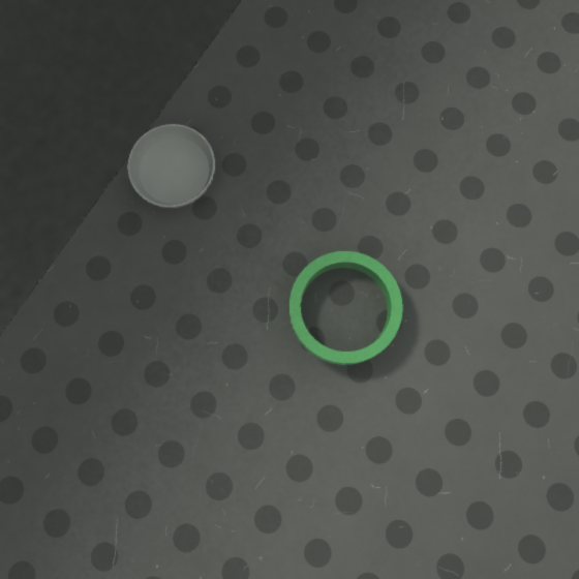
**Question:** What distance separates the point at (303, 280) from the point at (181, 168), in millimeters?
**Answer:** 155

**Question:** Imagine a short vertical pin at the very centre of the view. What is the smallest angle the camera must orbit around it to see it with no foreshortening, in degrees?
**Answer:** 80

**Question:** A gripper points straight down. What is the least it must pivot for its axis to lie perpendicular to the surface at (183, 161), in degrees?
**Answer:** 0

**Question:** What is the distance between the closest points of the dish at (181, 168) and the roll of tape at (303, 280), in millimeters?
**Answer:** 112

